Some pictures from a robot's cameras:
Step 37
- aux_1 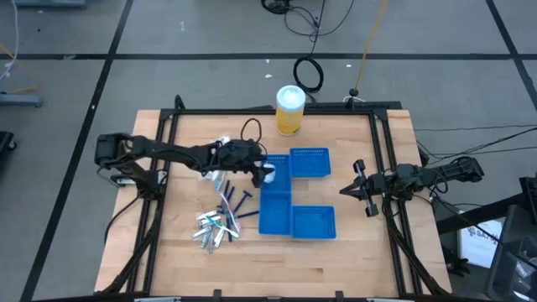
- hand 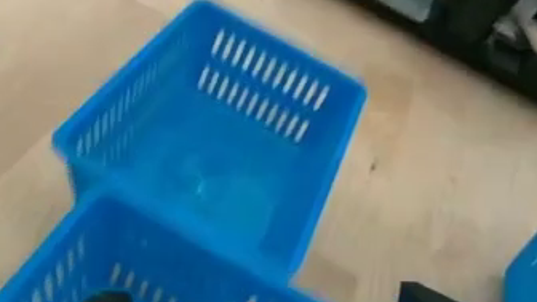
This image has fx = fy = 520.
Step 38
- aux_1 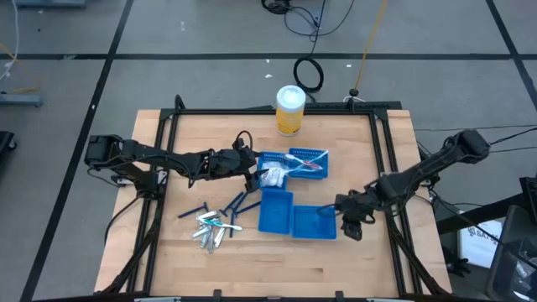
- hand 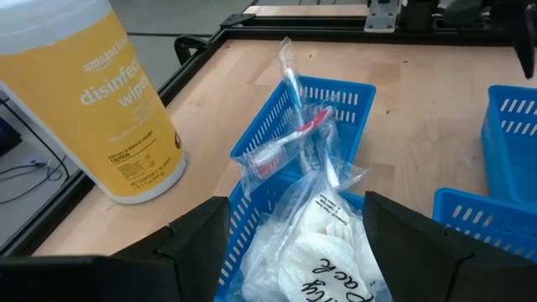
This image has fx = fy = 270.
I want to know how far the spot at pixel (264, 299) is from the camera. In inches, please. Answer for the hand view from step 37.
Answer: Approx. 8in
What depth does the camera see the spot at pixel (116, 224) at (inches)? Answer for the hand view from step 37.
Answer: Approx. 8in
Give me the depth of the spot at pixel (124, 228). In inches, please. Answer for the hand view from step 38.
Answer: Approx. 11in
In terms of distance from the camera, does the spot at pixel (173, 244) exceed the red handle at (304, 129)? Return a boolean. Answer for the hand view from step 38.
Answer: False
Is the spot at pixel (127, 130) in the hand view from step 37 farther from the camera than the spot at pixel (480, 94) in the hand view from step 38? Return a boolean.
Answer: False
